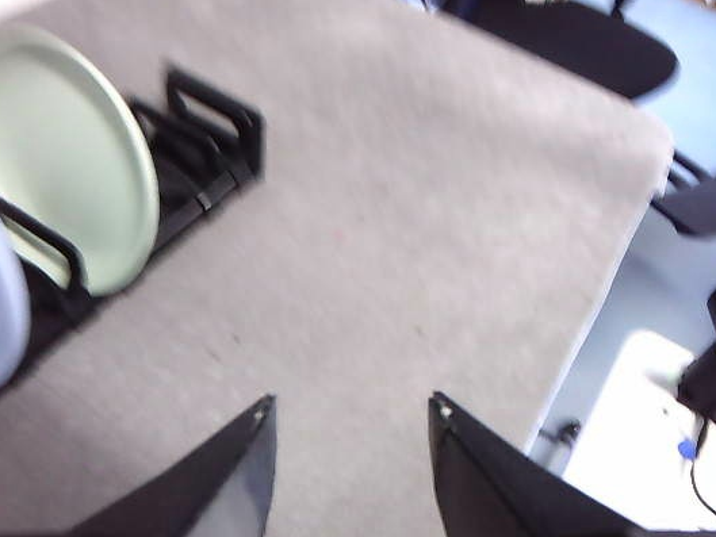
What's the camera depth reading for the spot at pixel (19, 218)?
481mm
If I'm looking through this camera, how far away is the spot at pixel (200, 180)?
615mm
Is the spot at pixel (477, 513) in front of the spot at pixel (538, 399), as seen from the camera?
yes
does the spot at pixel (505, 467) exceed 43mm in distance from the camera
yes
